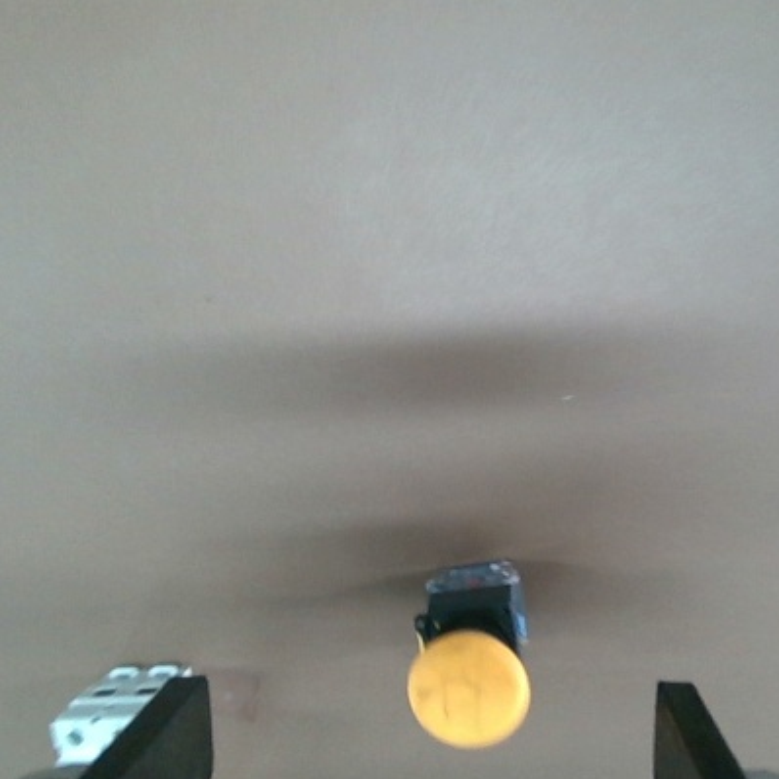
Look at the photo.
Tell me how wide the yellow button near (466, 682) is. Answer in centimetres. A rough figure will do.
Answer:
4 centimetres
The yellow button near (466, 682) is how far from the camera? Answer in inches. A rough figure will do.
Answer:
10 inches
